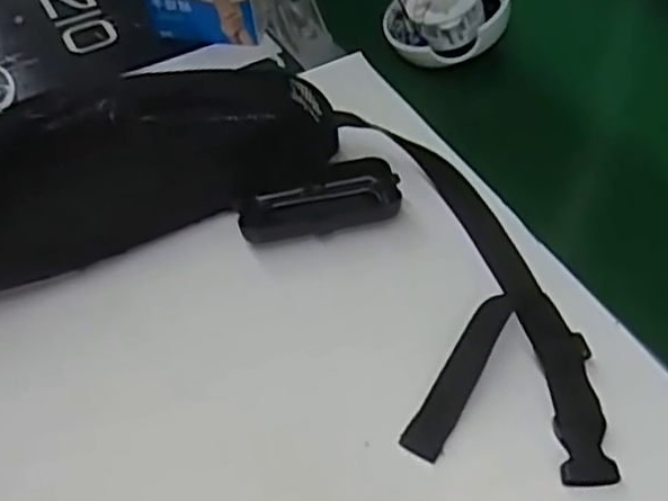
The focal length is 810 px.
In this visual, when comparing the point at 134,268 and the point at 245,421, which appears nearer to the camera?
the point at 245,421

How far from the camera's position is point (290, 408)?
1.565 feet

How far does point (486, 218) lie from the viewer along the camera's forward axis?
539 mm

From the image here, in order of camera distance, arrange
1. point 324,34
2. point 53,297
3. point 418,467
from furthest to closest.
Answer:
point 324,34, point 53,297, point 418,467

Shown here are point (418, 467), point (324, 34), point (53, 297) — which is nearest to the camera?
point (418, 467)

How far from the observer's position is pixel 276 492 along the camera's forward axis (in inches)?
17.62

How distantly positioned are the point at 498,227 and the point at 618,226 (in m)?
0.345

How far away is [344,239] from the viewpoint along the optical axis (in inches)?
22.18

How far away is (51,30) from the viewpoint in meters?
0.792

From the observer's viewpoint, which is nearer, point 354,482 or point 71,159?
point 354,482

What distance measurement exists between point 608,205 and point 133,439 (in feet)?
1.909

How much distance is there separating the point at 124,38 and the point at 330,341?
432 millimetres

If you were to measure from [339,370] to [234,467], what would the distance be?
81 mm

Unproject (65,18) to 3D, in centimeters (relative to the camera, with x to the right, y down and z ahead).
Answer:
(-26.5, -23.0, 81.6)

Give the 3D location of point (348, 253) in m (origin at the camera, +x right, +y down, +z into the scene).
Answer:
(0.010, 0.002, 0.554)

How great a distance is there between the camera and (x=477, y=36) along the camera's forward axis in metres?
0.659

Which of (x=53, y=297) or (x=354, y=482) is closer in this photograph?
(x=354, y=482)

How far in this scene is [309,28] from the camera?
29.29 inches

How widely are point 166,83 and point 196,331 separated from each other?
0.203 metres

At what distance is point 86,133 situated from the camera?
572 millimetres

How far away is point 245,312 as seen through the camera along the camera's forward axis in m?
0.528

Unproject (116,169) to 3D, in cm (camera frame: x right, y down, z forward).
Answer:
(-15.3, -5.7, 58.1)

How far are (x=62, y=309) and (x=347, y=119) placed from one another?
0.776 feet
